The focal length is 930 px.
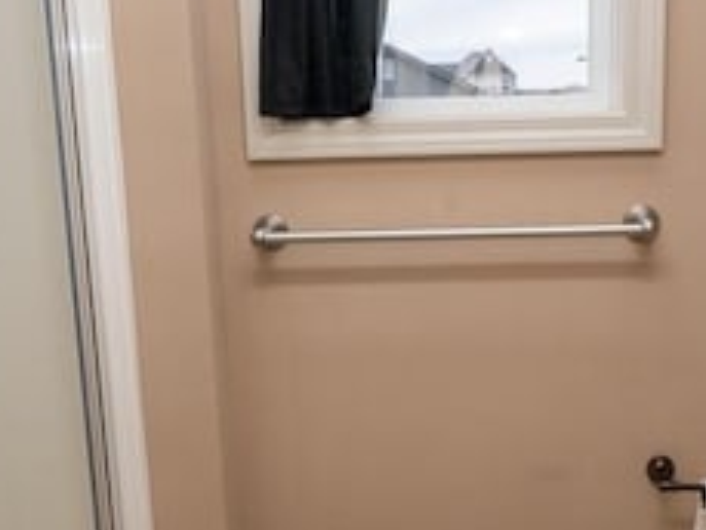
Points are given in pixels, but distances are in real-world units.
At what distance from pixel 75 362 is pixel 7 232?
0.24m

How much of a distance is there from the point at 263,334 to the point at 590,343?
56cm

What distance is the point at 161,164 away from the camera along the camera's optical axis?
153cm

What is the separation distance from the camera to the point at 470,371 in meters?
1.58

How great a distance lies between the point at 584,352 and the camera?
1.54m

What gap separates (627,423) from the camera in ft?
5.08

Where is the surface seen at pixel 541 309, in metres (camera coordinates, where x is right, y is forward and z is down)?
(0.32, 1.54, 0.08)

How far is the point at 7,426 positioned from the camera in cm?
150

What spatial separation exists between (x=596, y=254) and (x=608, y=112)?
23cm

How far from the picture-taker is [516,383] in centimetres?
157

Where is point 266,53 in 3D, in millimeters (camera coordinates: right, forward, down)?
(-129, 1502, -334)

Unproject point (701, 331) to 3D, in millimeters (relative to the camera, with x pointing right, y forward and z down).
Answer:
(584, 1498, 111)

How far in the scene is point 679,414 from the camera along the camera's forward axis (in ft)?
5.02

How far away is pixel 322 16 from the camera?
147 cm

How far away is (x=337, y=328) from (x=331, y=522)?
36 cm

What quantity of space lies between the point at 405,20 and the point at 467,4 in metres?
0.11

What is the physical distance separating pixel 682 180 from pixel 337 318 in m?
0.62

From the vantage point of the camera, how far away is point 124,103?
1525 mm
